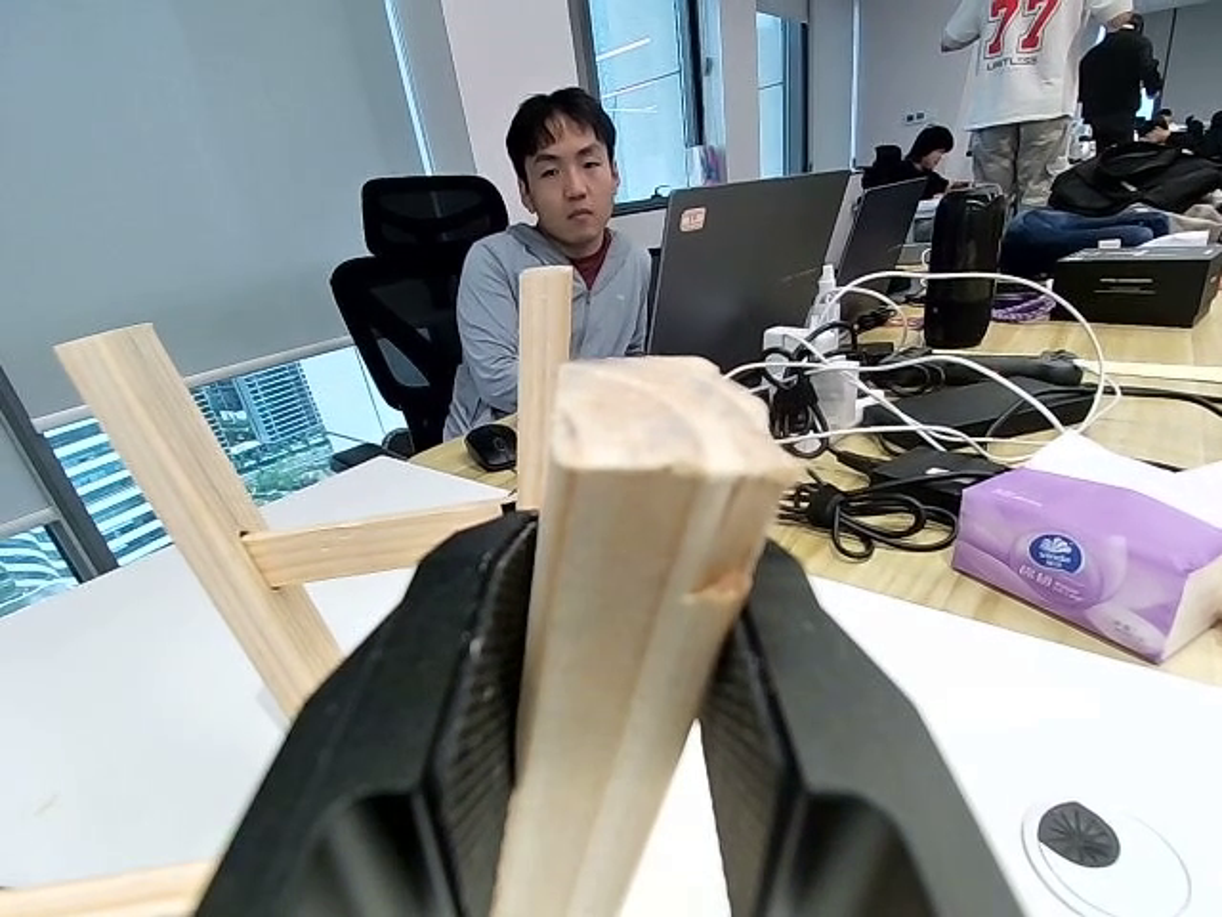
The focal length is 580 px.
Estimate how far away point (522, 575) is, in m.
0.078
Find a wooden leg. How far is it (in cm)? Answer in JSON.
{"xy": [640, 501], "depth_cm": 6.1}
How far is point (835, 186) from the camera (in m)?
0.693
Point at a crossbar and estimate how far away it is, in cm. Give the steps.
Location: (375, 541)
Edges: (374, 519), (382, 570)
Span in the image = √((382 − 374)² + (570 − 519)²) = 52 px
True span ≈ 1.8 cm
Distance = focal length × true span ÷ span in the image = 580 × 1.8 ÷ 52 = 20.1 cm
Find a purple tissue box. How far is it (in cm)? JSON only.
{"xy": [1081, 553], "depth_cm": 31.7}
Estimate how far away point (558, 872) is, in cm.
9.2
